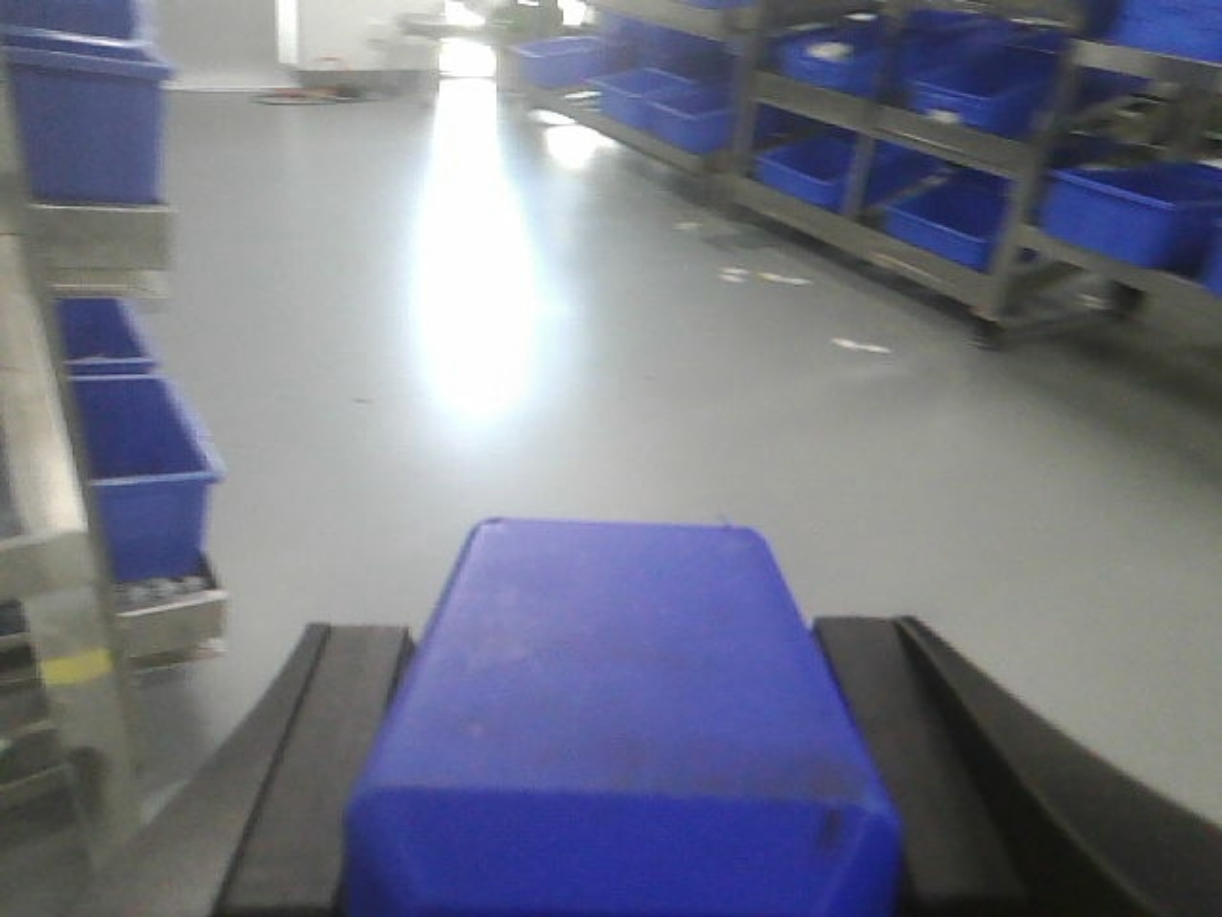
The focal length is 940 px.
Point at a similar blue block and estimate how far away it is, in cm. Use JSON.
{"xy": [617, 736], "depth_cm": 8.0}
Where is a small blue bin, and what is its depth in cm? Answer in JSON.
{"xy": [1100, 209], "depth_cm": 194.0}
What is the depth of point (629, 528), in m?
0.120
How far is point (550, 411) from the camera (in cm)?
225.5
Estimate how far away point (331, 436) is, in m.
2.035
